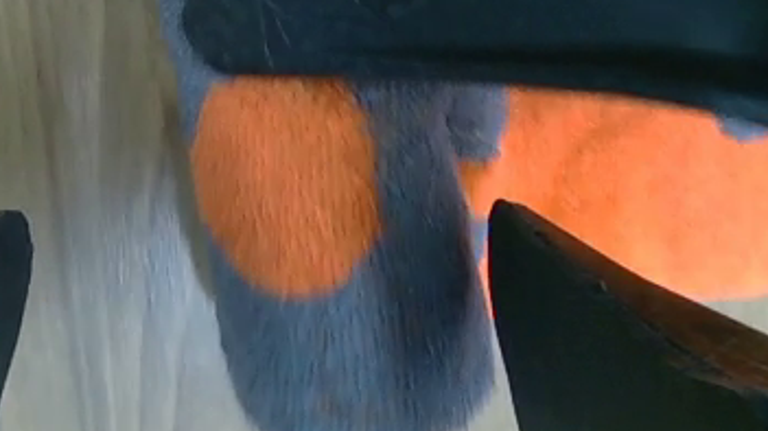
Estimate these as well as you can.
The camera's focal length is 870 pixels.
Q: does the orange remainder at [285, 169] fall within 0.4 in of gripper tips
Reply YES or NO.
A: NO
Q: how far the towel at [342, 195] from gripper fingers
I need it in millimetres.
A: 23 mm in a straight line.
